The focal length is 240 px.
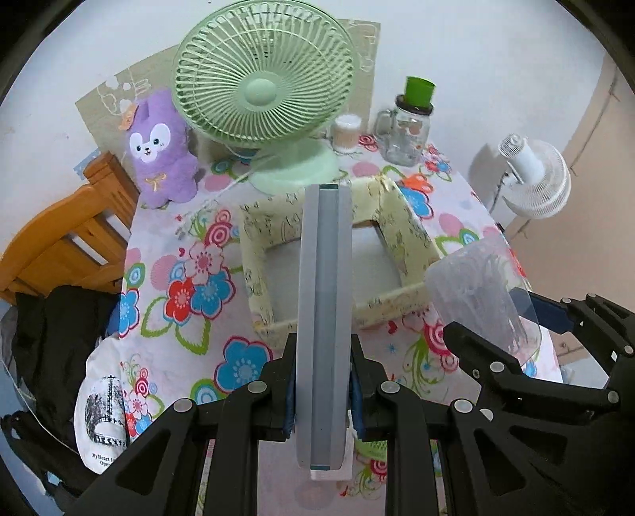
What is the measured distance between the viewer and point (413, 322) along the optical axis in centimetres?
30.2

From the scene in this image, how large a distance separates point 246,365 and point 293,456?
12.8 centimetres

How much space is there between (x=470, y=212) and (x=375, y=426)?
45.6cm

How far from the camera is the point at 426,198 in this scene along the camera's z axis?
40.1 cm

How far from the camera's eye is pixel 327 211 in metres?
0.094

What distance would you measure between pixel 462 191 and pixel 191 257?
0.519 meters

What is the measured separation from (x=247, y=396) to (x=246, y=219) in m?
0.226

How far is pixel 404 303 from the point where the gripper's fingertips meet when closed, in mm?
139

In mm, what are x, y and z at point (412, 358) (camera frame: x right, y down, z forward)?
(117, 103, 282)

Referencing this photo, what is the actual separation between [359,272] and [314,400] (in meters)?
0.247

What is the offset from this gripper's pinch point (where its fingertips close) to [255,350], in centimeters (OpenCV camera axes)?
(-7.9, 5.7, 15.6)

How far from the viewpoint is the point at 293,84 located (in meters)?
0.190

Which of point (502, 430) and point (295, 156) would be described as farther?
point (295, 156)

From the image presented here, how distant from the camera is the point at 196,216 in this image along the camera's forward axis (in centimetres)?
38.2

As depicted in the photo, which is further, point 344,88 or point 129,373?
point 129,373

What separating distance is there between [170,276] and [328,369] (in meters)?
0.348

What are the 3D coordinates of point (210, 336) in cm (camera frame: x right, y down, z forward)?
(-14.5, 7.8, 29.3)

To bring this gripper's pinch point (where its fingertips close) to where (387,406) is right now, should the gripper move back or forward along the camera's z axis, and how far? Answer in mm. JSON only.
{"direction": "back", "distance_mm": 59}

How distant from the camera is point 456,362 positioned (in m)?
0.275

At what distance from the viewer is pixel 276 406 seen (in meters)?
0.071

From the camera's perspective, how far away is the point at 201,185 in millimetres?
420

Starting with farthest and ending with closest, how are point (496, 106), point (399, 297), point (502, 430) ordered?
point (496, 106) > point (399, 297) > point (502, 430)

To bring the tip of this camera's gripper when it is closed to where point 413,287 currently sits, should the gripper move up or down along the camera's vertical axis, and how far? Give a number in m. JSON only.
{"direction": "up", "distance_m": 0.025}

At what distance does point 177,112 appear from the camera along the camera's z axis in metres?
0.289

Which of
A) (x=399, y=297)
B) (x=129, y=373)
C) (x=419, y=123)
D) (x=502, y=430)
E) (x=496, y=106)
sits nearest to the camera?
(x=502, y=430)

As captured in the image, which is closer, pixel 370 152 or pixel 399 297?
pixel 399 297

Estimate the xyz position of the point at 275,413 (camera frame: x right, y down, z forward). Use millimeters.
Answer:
(-14, 44, 69)
